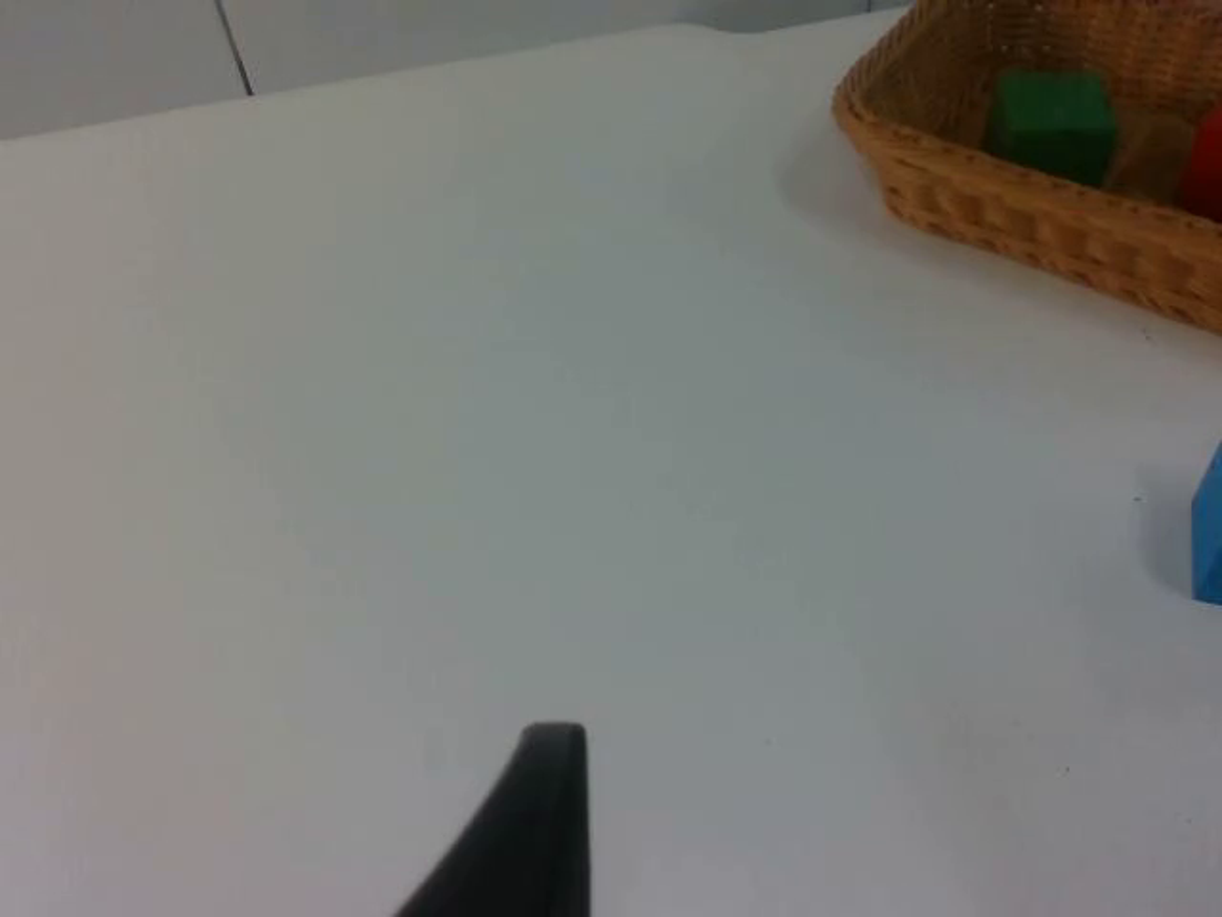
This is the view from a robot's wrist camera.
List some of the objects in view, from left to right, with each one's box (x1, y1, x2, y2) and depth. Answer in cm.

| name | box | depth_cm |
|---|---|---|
| brown wicker basket | [834, 0, 1222, 332] | 61.7 |
| green block | [985, 69, 1119, 187] | 54.7 |

